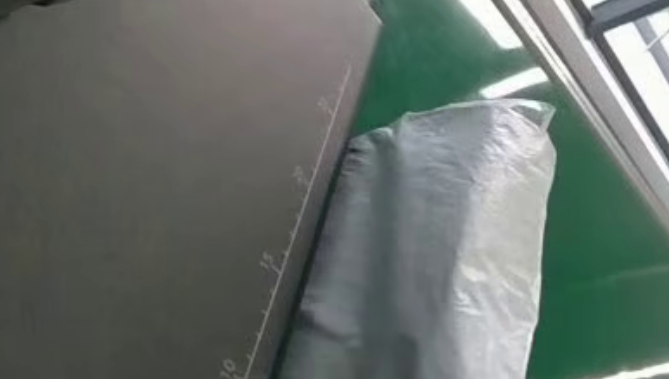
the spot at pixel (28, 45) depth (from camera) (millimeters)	256
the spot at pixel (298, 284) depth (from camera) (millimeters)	325
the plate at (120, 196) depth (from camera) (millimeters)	269
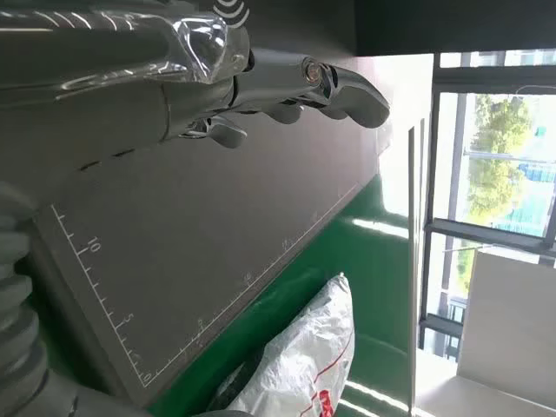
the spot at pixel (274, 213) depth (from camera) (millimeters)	302
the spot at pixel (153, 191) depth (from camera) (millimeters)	209
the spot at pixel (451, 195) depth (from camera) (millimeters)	3064
